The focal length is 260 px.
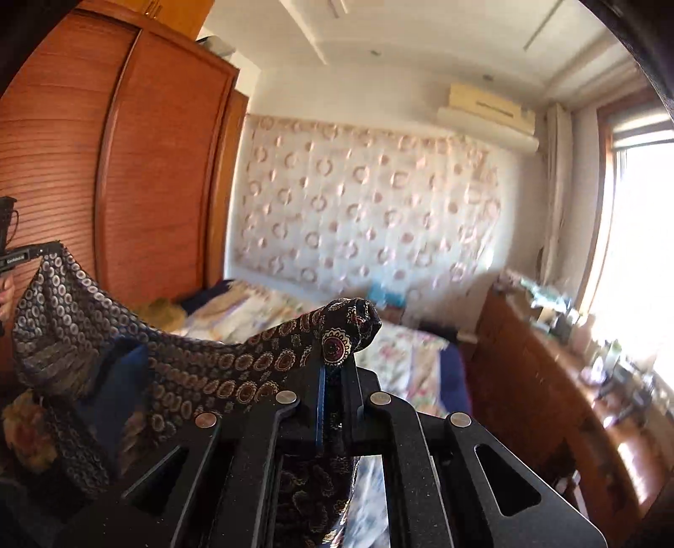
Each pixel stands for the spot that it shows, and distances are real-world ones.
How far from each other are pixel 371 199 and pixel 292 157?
31.43 inches

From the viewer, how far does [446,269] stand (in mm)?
2032

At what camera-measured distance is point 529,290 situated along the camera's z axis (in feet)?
4.36

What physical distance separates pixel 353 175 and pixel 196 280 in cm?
147.0

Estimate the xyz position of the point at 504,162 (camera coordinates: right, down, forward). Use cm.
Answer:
(149.7, -100.6, 168.6)

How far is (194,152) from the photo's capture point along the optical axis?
1.14 metres

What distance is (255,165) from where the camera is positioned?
7.286 ft

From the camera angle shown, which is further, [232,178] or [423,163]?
[232,178]

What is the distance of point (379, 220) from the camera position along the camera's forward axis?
6.900 ft

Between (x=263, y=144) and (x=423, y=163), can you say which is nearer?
(x=423, y=163)

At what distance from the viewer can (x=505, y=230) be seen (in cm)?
184.2

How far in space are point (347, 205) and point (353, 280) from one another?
25.66 inches

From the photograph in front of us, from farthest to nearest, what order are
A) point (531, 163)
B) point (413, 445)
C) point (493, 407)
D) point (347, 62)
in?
point (347, 62), point (531, 163), point (493, 407), point (413, 445)

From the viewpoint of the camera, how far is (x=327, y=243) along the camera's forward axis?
226.0 cm

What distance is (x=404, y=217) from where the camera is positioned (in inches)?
80.39

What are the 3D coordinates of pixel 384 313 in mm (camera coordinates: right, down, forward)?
(431, 261, 1992)

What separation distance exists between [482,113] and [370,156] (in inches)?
41.16
